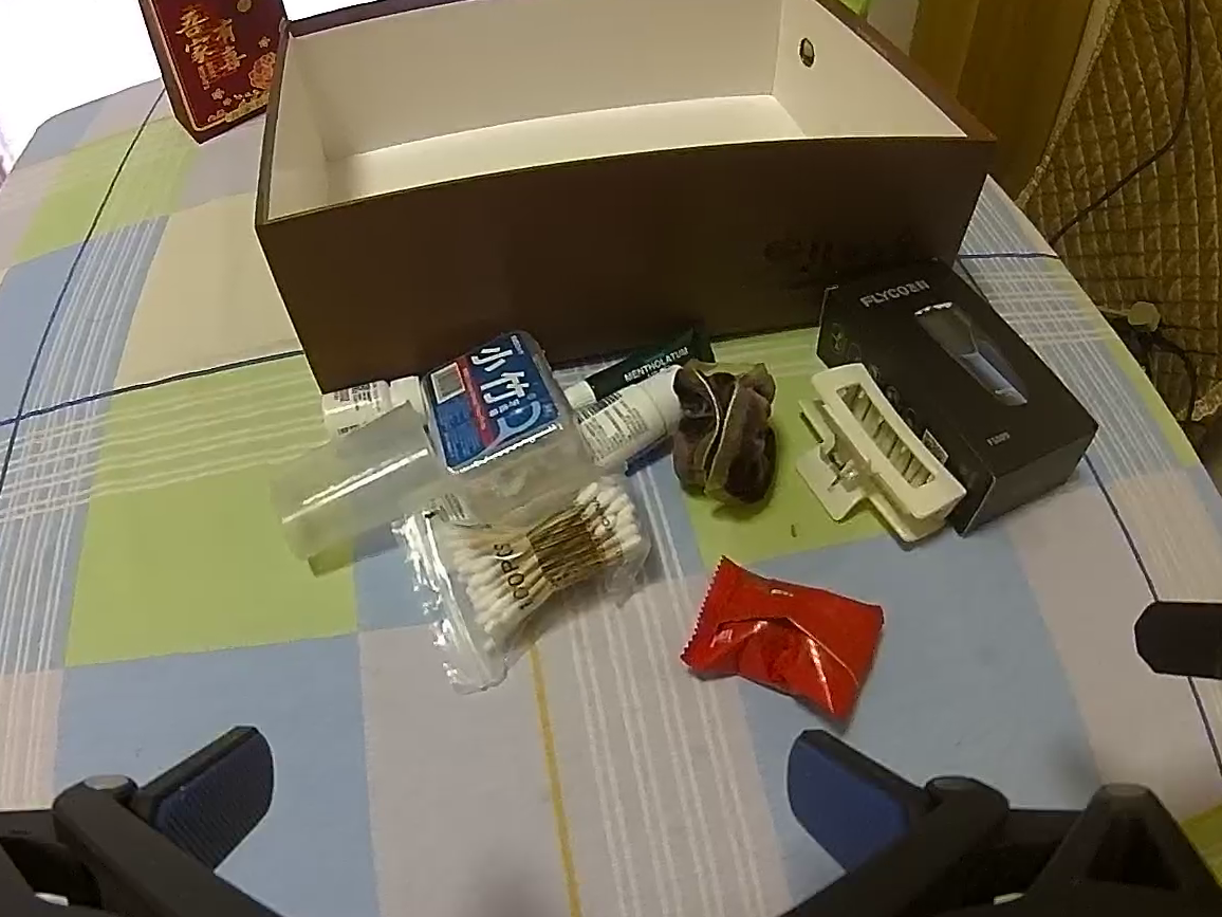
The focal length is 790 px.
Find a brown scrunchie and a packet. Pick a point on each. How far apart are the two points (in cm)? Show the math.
Brown scrunchie: at (727, 443), depth ≈ 30.0 cm
Packet: at (810, 644), depth ≈ 27.6 cm
Offset in the image plane ≈ 8.1 cm
Depth offset = 30.0 − 27.6 = 2.4 cm
Straight-line distance = √(offset in the image plane² + depth offset²) = √(8.1² + 2.4²) = 8.4 cm
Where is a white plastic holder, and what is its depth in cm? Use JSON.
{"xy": [868, 453], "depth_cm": 31.4}
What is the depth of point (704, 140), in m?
0.482
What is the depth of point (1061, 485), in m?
0.327
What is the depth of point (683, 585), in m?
0.321
